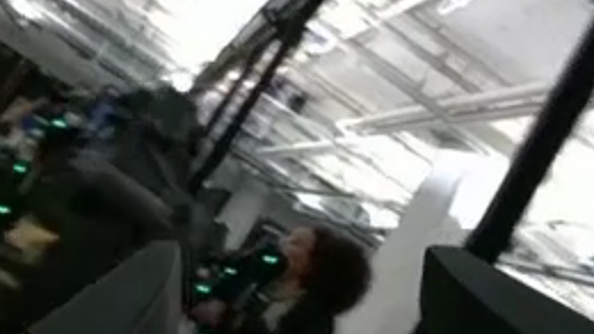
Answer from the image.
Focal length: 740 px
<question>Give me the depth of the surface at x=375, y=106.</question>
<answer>556.5 centimetres.</answer>
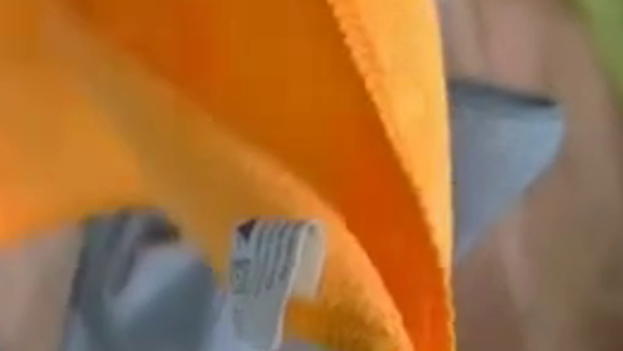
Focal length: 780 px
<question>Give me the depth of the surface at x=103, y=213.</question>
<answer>30.3 centimetres.</answer>
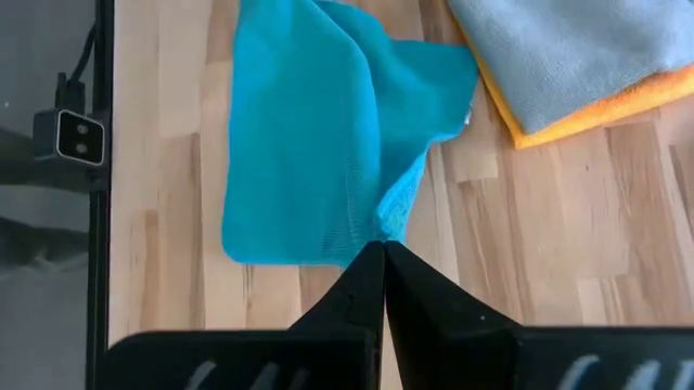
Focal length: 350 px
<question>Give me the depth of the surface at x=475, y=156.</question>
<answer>29.4 centimetres.</answer>
